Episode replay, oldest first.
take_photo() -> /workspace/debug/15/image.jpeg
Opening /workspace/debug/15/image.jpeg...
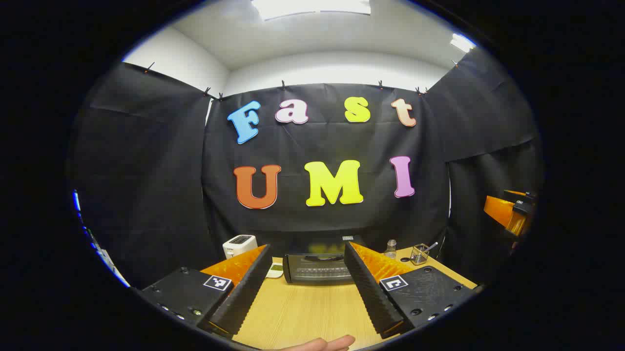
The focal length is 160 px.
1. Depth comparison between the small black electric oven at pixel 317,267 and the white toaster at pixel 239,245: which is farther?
white toaster
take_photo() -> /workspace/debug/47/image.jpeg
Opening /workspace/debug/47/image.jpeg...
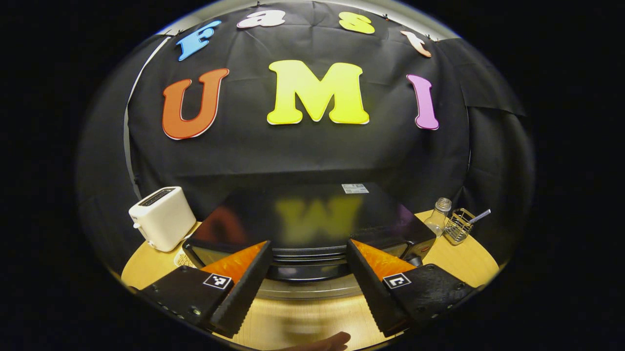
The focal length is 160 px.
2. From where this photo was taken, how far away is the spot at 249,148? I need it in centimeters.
43.8
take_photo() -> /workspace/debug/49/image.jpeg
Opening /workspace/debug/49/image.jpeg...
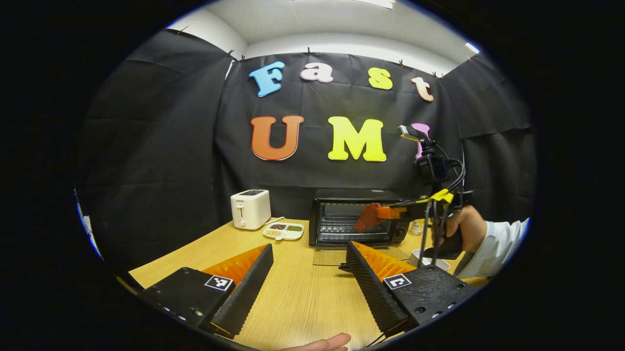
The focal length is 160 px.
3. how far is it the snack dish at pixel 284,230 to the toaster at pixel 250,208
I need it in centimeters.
16.0
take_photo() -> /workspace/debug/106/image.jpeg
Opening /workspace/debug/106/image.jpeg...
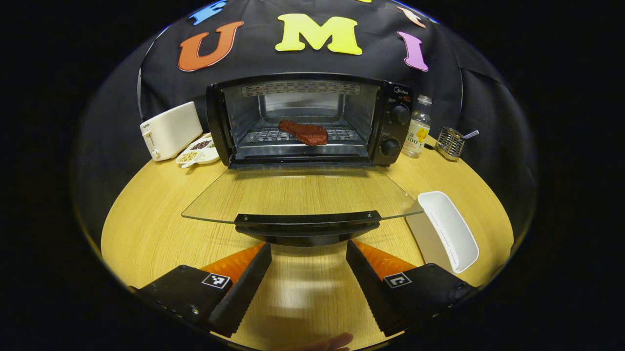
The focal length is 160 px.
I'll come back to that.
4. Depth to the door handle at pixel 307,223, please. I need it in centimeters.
12.1
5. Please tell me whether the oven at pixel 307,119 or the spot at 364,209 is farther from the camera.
oven at pixel 307,119
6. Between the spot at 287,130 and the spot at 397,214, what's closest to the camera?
spot at 397,214
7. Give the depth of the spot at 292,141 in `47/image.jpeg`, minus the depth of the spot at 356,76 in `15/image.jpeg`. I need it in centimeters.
-58.0
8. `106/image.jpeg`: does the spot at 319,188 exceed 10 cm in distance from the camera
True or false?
True
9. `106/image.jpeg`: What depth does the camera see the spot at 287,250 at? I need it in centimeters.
16.2
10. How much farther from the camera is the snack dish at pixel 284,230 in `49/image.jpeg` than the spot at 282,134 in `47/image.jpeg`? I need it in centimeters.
12.7
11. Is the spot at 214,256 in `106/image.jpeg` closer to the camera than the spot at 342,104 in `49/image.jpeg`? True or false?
True
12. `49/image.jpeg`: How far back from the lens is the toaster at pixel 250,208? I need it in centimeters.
55.6
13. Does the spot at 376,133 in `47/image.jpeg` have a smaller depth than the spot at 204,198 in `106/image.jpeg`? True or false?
False
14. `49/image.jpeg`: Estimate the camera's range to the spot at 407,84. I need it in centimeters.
80.1
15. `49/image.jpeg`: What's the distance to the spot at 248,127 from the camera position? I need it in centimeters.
80.8
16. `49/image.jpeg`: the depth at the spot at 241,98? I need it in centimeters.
77.8
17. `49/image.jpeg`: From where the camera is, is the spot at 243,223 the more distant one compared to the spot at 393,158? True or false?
False
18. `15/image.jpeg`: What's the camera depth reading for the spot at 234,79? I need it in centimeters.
121.1
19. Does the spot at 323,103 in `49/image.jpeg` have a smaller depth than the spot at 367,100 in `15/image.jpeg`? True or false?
True
